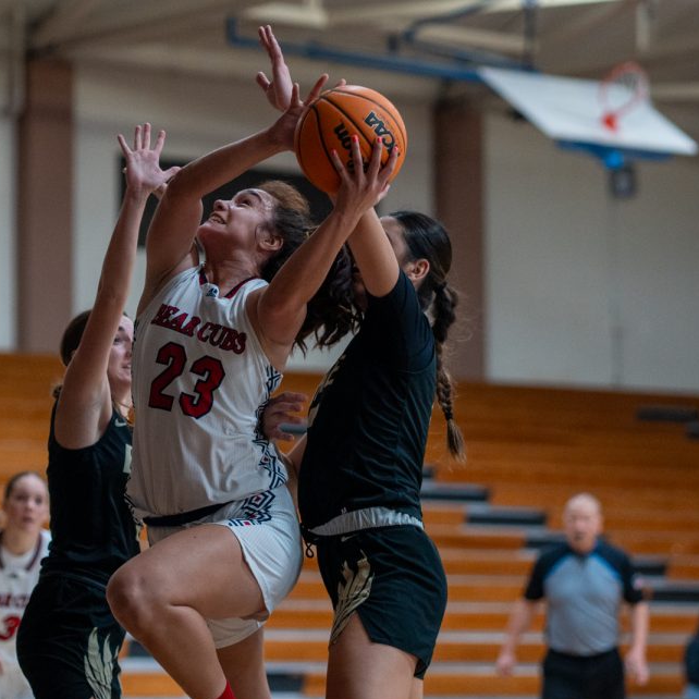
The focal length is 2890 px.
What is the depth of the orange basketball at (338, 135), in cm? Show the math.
Endpoints: (294, 141), (407, 141)
Actual span ≈ 26.1 cm
Apparent span = 407 - 294 = 113 px
Distance = focal length * actual span / apparent span = 2890 * 26.1 / 113 = 667.5 cm
